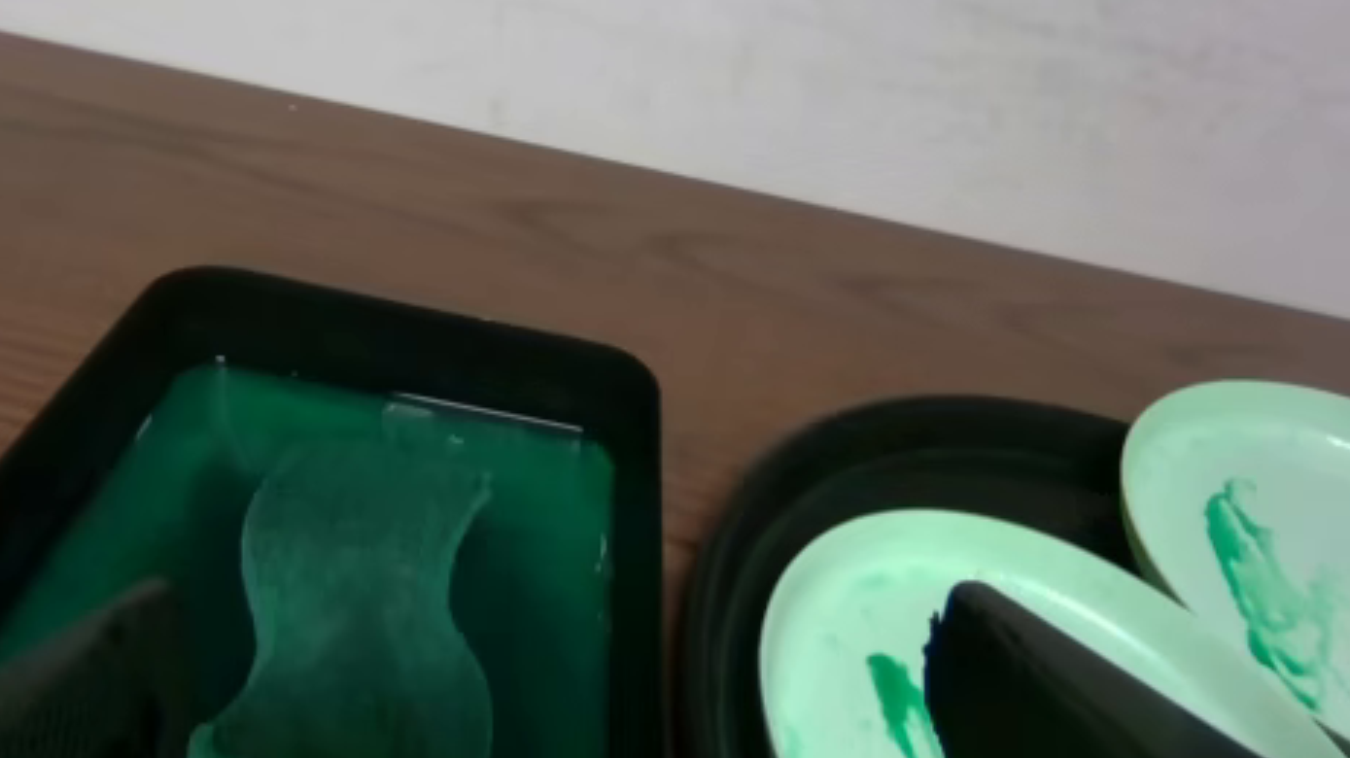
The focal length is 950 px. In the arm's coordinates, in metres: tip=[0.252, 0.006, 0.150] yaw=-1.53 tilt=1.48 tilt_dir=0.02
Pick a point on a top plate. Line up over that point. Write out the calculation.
Top plate: at (1304, 499)
Spot straight below the gripper: below the picture
Offset right in the picture ≈ 0.343 m
Offset up in the picture ≈ 0.227 m
Picture right, in the arm's axes = (cos(yaw), sin(yaw)) = (cos(-1.53), sin(-1.53)) = (0.041, -0.999)
Picture up, in the arm's axes = (-sin(yaw), cos(yaw)) = (0.999, 0.041)
Move = offset right * picture right + offset up * picture up = 0.343 * (0.041, -0.999) + 0.227 * (0.999, 0.041) = (0.241, -0.333) m
Goal = tip + move = (0.252, 0.006) + (0.241, -0.333) = (0.493, -0.327) m
Length of the move = sqrt(0.241^2 + (-0.333)^2) = 0.411 m
Lined up to begin with (within 0.02 m)? 0.411 >= 0.02, so no
